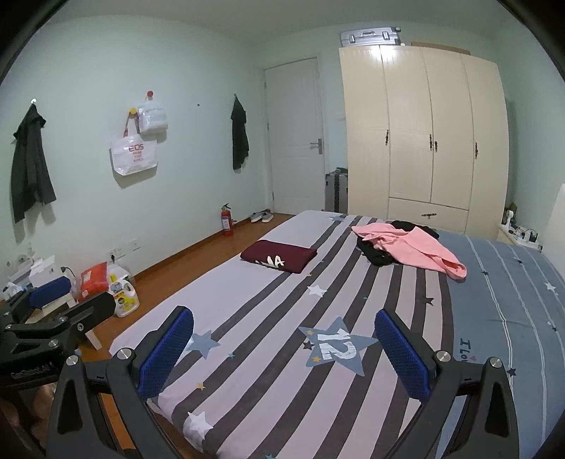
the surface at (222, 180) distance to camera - 2.30 meters
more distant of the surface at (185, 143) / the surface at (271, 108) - the surface at (271, 108)
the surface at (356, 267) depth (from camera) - 0.82 meters
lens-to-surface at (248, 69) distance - 2.13 meters
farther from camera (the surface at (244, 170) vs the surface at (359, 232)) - the surface at (244, 170)
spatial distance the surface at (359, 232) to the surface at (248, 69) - 2.61 meters
